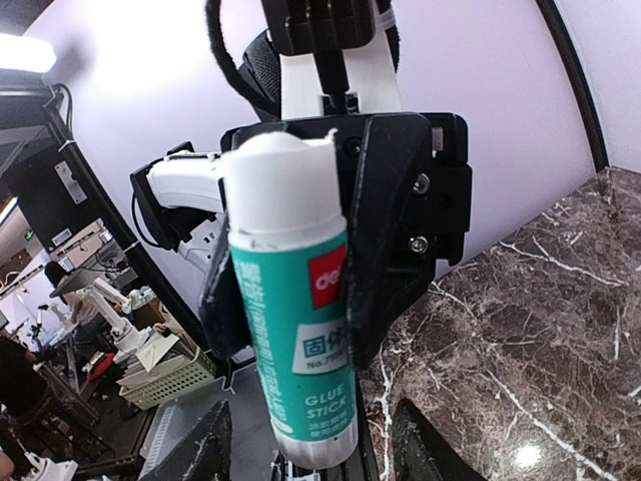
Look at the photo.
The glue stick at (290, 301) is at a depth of 6.0 cm.
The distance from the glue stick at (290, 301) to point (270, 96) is 16.4 cm.
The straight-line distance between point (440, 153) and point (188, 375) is 76.4 cm.
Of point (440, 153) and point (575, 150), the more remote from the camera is point (575, 150).
